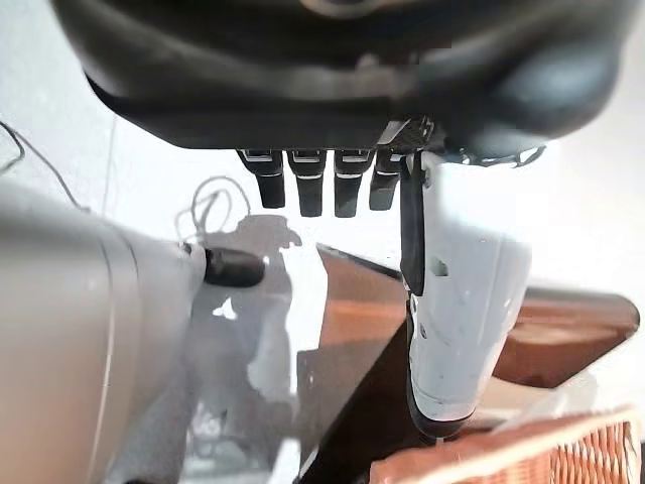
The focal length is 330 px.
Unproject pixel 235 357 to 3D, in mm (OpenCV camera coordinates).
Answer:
(-180, 226, 612)

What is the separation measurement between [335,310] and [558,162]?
0.67 m

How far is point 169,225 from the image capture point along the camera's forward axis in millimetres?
589

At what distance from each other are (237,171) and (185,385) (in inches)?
15.81

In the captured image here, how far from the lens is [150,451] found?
0.57 meters

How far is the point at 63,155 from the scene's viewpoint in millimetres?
554

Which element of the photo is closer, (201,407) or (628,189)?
(201,407)

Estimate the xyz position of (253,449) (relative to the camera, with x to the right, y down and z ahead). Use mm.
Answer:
(-146, 398, 614)

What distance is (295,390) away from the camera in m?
0.64

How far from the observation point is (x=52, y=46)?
1.862 ft

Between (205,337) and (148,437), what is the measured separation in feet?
0.61

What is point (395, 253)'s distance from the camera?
2.276ft

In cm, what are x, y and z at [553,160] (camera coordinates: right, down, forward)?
(55.0, -18.7, 81.2)

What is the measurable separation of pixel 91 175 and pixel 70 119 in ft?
0.34

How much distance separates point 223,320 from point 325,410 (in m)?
0.27

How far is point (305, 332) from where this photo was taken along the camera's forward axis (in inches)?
25.51

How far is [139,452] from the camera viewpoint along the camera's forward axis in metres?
0.56

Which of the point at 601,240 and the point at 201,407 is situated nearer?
the point at 201,407

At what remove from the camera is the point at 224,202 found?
617mm

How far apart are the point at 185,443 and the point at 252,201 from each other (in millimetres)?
452

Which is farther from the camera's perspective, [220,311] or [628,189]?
[628,189]
